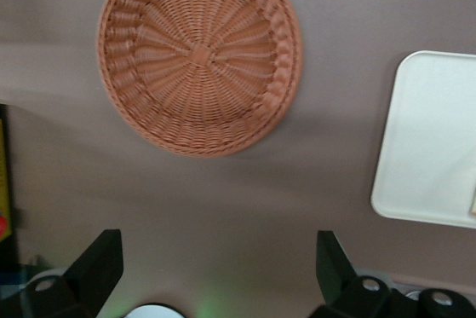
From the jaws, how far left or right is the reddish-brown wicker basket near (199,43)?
Roughly 5.6 cm to the left.

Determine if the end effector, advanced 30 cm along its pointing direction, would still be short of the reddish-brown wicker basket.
yes

